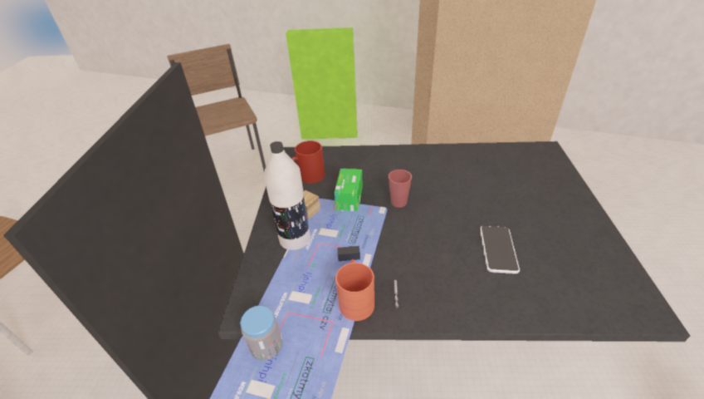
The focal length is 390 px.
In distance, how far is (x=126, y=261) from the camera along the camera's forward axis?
1000 millimetres

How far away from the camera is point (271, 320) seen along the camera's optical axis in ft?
2.595

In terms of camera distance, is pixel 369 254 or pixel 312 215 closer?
pixel 369 254

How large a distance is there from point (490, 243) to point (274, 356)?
24.33 inches

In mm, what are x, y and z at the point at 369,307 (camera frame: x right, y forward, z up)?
(40, 888, -244)

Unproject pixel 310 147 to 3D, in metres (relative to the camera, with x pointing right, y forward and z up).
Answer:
(-0.140, 1.312, 0.174)

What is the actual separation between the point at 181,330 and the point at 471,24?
1556 mm

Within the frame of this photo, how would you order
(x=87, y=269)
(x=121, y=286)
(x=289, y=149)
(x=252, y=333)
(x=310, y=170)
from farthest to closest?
1. (x=289, y=149)
2. (x=310, y=170)
3. (x=121, y=286)
4. (x=87, y=269)
5. (x=252, y=333)

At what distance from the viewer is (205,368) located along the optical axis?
1454 mm

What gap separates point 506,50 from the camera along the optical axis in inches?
64.15

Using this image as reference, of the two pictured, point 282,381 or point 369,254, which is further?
point 369,254

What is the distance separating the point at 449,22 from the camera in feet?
5.143

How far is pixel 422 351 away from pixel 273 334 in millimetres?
1227

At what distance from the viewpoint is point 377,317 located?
90.3 cm

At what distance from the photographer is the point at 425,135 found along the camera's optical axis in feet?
6.457

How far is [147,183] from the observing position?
1.097 meters

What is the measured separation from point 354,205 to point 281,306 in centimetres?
37.6
